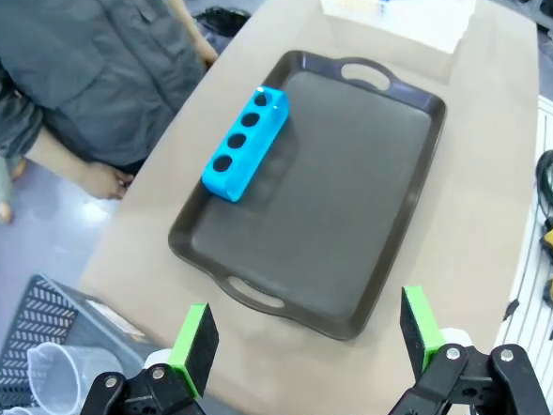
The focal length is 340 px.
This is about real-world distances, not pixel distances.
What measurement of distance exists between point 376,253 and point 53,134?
2.121 ft

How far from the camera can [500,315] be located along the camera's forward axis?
37.9 cm

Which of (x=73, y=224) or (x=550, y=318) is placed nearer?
(x=550, y=318)

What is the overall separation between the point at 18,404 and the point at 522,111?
98.5 centimetres

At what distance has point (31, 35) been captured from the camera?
0.386 meters

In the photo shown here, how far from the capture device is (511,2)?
155.1 cm

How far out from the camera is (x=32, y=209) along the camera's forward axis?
1.697m

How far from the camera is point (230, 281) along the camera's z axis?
1.471 feet

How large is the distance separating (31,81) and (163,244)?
0.371 metres

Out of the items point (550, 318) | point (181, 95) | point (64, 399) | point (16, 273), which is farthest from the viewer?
point (16, 273)

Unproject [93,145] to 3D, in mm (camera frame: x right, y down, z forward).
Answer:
(-377, -129, 627)

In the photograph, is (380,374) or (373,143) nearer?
(380,374)

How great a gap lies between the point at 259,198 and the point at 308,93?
0.199m

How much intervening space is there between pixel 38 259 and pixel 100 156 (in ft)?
4.474

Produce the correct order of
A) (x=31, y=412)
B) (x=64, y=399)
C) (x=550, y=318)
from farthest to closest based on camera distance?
1. (x=550, y=318)
2. (x=64, y=399)
3. (x=31, y=412)

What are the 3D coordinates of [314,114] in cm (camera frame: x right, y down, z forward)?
(6.1, -14.7, 52.2)

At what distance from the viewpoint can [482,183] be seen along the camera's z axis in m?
0.448

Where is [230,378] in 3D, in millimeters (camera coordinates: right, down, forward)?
(-60, 224, 405)

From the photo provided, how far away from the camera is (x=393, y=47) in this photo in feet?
1.835

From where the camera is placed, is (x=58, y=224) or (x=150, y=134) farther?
(x=58, y=224)

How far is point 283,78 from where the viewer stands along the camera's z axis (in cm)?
55.1

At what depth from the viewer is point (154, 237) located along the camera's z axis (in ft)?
1.617

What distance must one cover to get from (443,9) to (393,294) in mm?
590
